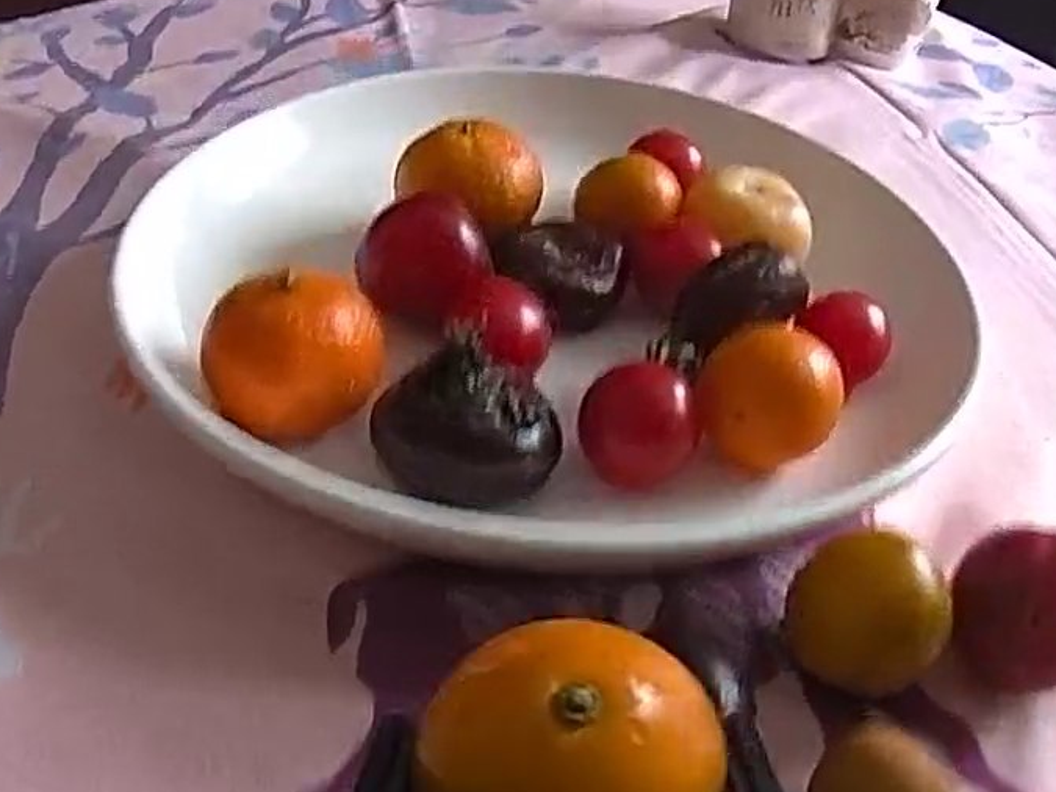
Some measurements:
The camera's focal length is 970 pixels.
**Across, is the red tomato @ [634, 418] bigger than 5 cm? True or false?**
False.

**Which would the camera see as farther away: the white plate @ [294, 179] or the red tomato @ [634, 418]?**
It's the white plate.

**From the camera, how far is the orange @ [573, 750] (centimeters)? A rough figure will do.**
The depth is 9 cm.

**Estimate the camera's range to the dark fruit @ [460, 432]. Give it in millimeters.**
About 211 mm from the camera.

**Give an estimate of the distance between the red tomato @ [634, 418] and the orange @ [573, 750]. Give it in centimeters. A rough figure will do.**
They're about 13 cm apart.

